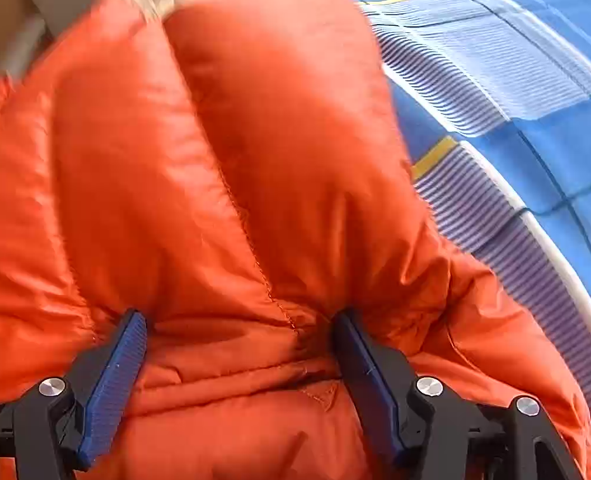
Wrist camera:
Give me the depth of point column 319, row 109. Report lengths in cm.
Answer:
11.5
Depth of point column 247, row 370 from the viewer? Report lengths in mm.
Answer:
96
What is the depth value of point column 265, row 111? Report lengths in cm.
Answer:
11.5
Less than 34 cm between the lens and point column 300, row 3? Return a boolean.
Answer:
true
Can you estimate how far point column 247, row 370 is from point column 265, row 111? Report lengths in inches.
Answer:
3.2
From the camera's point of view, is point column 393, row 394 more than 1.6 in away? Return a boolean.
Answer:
true
